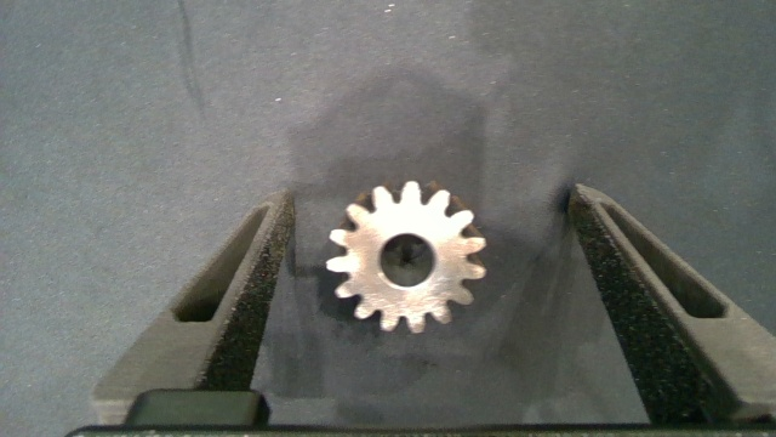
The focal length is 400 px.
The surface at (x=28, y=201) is 0 millimeters above the tabletop.
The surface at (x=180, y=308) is 51 millimeters above the tabletop.
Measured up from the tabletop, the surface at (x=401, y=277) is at 22 millimeters.
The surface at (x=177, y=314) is 52 millimeters above the tabletop.
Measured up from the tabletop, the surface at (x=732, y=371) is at 65 millimeters.
